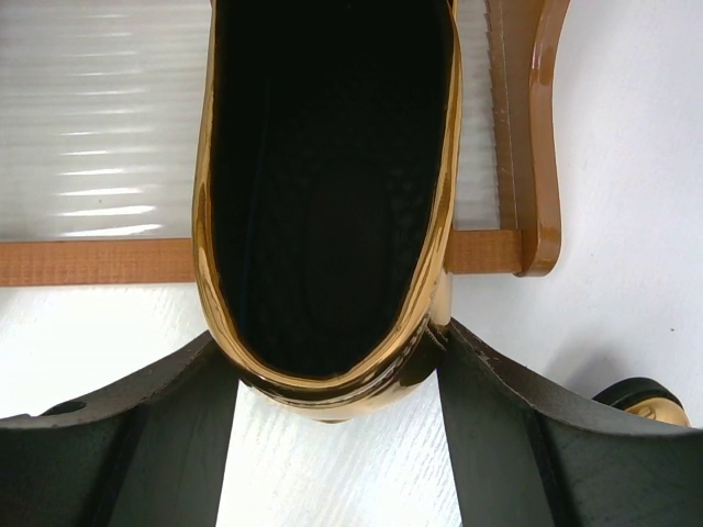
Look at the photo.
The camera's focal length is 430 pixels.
<question>What is the distance between the camera and the surface at (477, 244)?
[a] 3.4in
[b] 7.6in
[c] 5.1in</question>
<answer>[b]</answer>
<question>What depth would a depth sensor at the camera report for the surface at (582, 240)?
[a] 26.9in
[b] 15.2in
[c] 8.6in
[d] 47.4in</question>
<answer>[c]</answer>
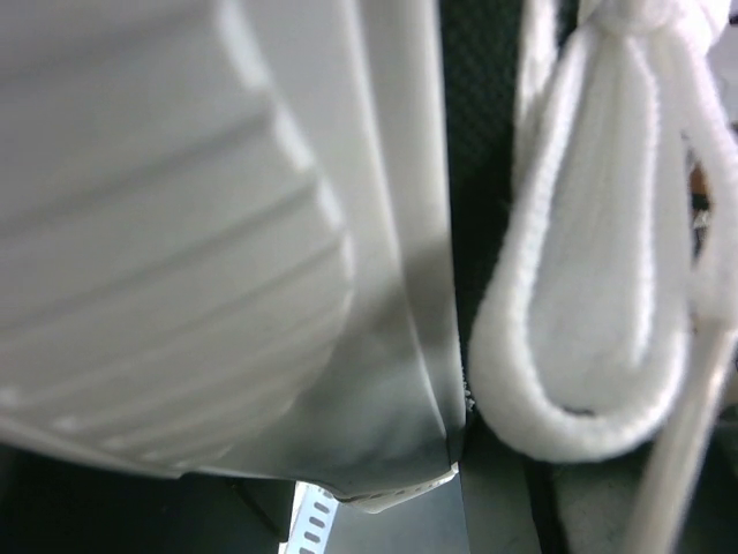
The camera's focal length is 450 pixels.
<question>What is the distance between the camera and the surface at (617, 528)?
[a] 1.2in
[b] 0.5in</question>
<answer>[a]</answer>
<question>What depth would a depth sensor at the camera report for the surface at (158, 500)?
[a] 0.7in
[b] 0.4in
[c] 1.2in
[d] 2.1in</question>
<answer>[c]</answer>
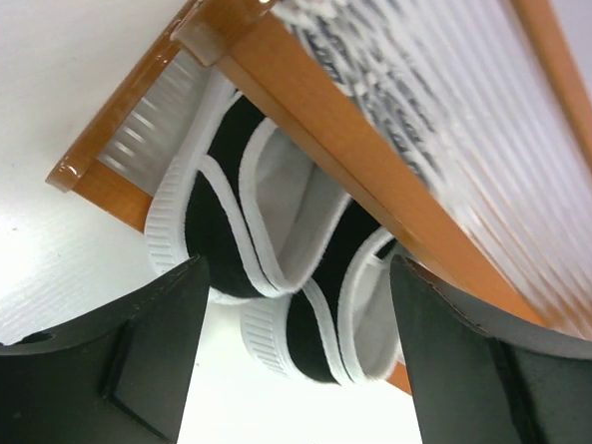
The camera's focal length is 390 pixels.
<question>What is the distance between the camera and the surface at (569, 388)?
[a] 3.0in
[b] 1.3in
[c] 2.0in
[d] 4.5in</question>
<answer>[c]</answer>
<question>What depth would a depth sensor at the camera report for the surface at (272, 362)?
[a] 8.7in
[b] 4.7in
[c] 2.5in</question>
<answer>[a]</answer>
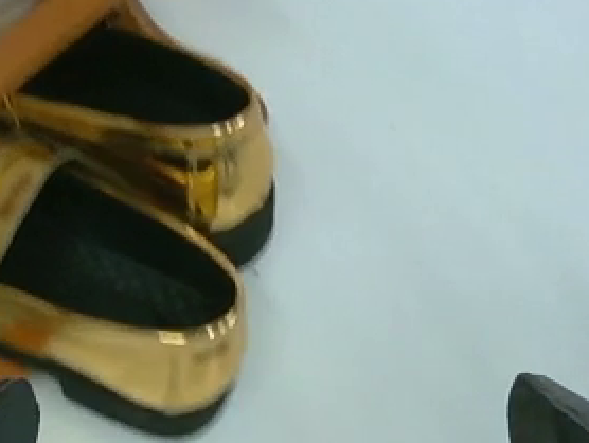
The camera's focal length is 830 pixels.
<question>What is the distance between the camera and the surface at (263, 433)?
[a] 17.1in
[b] 9.1in
[c] 2.5in
[d] 4.8in</question>
<answer>[a]</answer>
<question>What depth would a depth sensor at the camera report for the surface at (185, 374)?
[a] 9.0in
[b] 24.6in
[c] 14.8in</question>
<answer>[c]</answer>
